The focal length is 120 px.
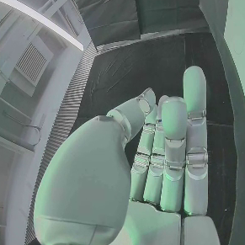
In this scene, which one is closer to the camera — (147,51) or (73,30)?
(147,51)

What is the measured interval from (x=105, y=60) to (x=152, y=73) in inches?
23.56

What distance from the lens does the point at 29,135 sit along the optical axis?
1.289 metres

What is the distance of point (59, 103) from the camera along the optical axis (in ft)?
4.241

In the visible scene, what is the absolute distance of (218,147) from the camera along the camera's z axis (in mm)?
531

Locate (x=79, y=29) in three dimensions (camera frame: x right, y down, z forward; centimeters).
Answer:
(-93.0, -167.4, 214.2)

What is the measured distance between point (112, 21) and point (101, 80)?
1.737 ft

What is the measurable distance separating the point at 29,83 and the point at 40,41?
1.911ft

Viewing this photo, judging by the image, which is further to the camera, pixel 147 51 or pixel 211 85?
pixel 147 51

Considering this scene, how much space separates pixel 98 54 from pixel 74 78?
0.397 meters

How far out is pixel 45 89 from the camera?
1517mm

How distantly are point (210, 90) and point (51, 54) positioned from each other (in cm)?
217.3

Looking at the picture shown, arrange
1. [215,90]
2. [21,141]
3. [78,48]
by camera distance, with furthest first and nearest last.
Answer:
[78,48]
[21,141]
[215,90]

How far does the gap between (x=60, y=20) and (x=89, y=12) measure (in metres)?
1.581

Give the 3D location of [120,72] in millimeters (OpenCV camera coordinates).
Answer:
(-22, -367, 1025)

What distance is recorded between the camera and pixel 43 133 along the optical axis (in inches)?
46.94

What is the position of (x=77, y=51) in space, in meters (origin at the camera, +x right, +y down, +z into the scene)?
(-0.722, -0.953, 1.678)

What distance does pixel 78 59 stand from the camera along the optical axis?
1.543m

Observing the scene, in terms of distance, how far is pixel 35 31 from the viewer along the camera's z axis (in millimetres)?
1071

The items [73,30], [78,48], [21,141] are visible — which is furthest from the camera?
[73,30]

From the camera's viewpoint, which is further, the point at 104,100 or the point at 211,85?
the point at 104,100

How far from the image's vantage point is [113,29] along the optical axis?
1.102m

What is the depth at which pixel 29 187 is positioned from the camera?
3.213 feet
